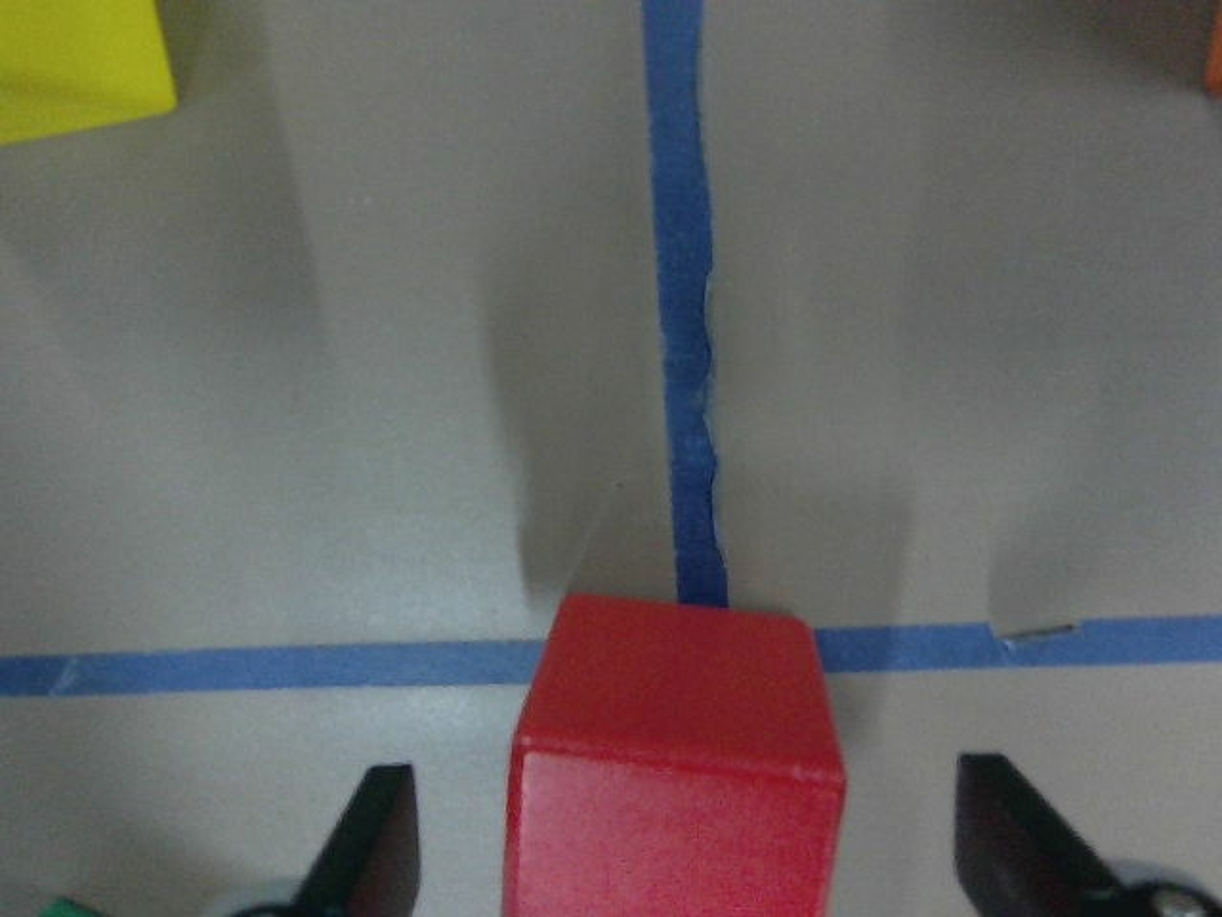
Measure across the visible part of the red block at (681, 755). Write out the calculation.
Physical size ≈ 4.9 cm
Edge pixels: (512, 755), (841, 755)
Apparent size = 841 - 512 = 329 px
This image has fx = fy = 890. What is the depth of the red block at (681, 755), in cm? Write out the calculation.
Depth = focal length * physical size / apparent size = 890 * 4.9 / 329 = 13.3 cm
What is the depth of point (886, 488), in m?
0.164
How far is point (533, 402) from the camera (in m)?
0.165
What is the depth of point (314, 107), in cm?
15.3
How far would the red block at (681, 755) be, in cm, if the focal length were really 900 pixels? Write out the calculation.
Depth = focal length * physical size / apparent size = 900 * 4.9 / 329 = 13.4 cm
